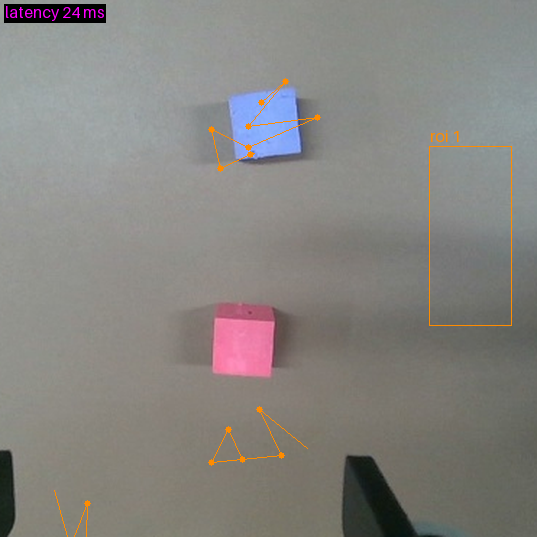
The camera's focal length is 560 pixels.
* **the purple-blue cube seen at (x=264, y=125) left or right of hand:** right
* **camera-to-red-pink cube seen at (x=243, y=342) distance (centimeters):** 56.4
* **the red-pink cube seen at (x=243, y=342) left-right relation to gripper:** right
